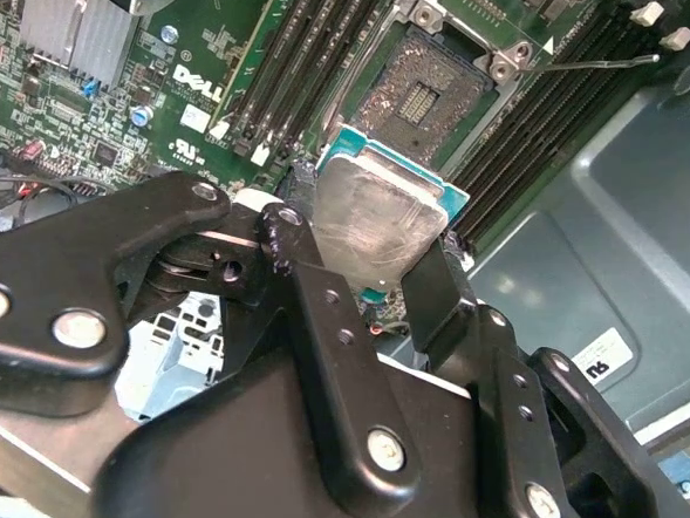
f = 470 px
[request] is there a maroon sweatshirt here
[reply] no
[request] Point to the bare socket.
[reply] <423, 87>
